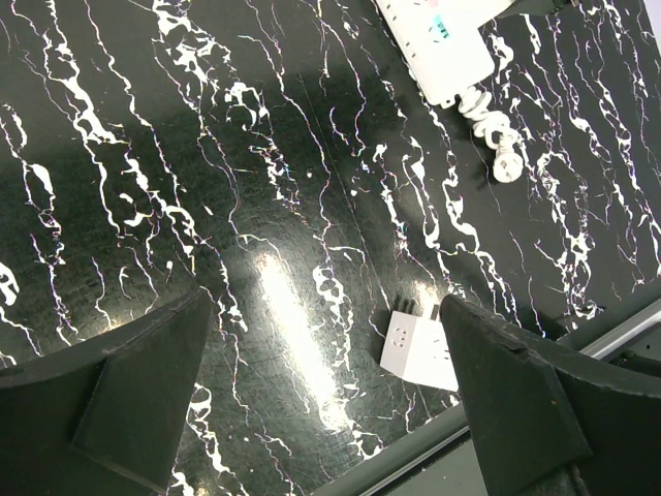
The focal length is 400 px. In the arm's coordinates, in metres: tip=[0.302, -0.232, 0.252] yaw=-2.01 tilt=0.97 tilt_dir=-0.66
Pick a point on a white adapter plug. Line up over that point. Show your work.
White adapter plug: at (416, 353)
Going straight down, the gripper lands at: (248, 286)
Gap right in the picture ≈ 0.144 m
Gap up in the picture ≈ -0.058 m
Picture right, in the arm's axes = (cos(yaw), sin(yaw)) = (cos(-2.01), sin(-2.01)) = (-0.425, -0.905)
Picture up, in the arm's axes = (-sin(yaw), cos(yaw)) = (0.905, -0.425)
Move = gap right × picture right + gap up × picture up = 0.144 × (-0.425, -0.905) + (-0.058) × (0.905, -0.425) = (-0.114, -0.106) m
Goal = tip + move = (0.302, -0.232) + (-0.114, -0.106) = (0.188, -0.338) m
Distance to move = √((-0.114)² + (-0.106)²) = 0.156 m
Lined up before moving (within 0.02 m)? 0.156 ≥ 0.02, so no
